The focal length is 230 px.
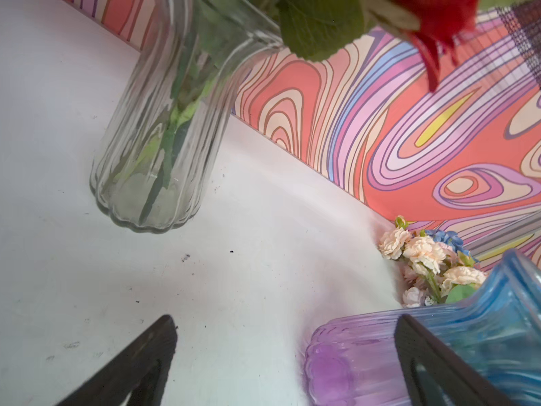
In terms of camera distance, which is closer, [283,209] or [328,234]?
[283,209]

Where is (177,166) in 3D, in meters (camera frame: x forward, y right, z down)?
(0.206, -0.082, -0.030)

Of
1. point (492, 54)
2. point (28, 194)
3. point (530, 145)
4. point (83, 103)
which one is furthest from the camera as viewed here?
point (530, 145)

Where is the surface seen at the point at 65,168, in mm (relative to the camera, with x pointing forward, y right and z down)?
(237, -201, -32)

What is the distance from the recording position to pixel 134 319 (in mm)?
201

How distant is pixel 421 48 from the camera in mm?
73

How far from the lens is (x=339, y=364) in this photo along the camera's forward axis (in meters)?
0.22

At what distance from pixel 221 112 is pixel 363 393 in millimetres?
253

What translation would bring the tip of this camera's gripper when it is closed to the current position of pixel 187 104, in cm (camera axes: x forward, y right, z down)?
(7.1, -6.4, -11.5)

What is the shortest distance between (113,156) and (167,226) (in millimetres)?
82

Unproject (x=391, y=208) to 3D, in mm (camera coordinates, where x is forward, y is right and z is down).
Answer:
(642, 354, 14)

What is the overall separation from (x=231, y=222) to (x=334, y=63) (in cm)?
34.4

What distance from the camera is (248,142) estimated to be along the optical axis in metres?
0.44

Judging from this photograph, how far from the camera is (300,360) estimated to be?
0.26 meters

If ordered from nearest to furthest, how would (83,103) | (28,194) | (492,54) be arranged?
(28,194)
(83,103)
(492,54)

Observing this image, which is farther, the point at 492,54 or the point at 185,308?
the point at 492,54

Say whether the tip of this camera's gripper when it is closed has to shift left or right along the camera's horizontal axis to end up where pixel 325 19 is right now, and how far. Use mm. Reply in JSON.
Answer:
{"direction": "right", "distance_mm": 22}

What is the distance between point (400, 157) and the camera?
53.9cm

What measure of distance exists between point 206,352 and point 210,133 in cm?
18.4

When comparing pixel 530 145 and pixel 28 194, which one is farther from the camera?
pixel 530 145

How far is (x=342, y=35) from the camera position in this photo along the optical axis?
0.11m

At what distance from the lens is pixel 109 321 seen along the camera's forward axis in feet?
0.63

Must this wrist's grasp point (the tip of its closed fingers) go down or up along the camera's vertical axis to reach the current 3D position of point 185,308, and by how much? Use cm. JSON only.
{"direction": "down", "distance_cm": 4.6}

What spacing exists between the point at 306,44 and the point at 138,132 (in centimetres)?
13.5

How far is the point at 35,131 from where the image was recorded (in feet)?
0.79

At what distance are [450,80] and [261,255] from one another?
19.11 inches

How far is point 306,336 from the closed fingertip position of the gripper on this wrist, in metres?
0.22
